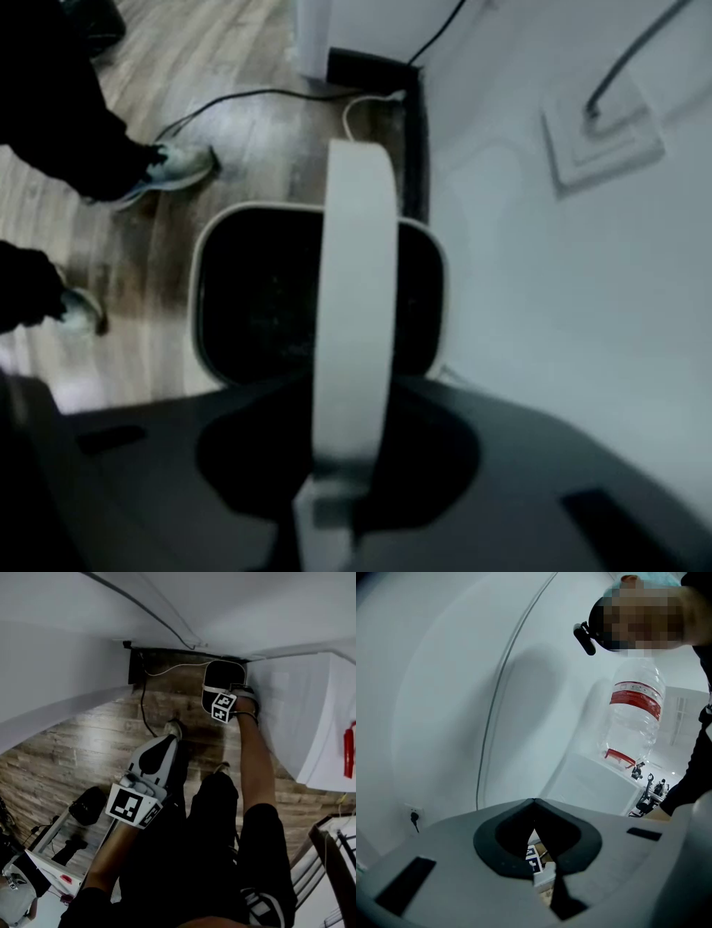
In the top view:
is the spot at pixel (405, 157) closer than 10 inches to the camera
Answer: no
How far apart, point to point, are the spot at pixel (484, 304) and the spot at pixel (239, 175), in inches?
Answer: Around 18.0 inches, point to point.
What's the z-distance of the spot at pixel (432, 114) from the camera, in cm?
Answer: The camera is 33.1 centimetres from the spot at pixel (432, 114).
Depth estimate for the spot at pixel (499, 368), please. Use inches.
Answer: Roughly 7.7 inches.
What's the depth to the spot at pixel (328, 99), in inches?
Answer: It's 15.2 inches away.
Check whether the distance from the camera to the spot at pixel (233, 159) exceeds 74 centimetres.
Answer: no
